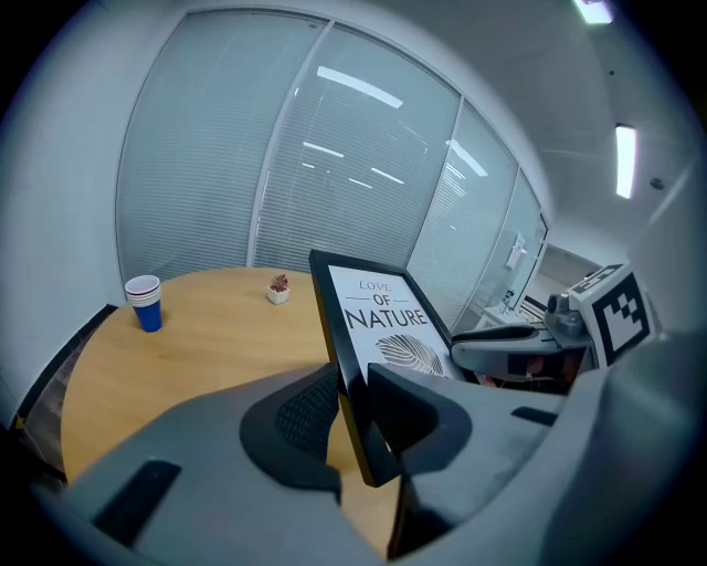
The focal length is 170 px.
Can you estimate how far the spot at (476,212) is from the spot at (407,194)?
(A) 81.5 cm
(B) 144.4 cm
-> (A)
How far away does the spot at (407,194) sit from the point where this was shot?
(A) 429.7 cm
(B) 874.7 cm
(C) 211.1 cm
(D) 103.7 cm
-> (D)
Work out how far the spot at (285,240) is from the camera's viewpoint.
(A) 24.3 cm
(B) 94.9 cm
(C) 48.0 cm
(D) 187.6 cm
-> (B)
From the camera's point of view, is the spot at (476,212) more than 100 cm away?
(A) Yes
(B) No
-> (A)
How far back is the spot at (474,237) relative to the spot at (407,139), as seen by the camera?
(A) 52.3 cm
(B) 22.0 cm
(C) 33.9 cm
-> (A)
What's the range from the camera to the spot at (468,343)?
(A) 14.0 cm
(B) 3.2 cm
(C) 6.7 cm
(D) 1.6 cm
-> (A)
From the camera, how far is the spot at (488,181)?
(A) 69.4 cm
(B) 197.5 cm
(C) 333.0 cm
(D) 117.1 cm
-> (D)
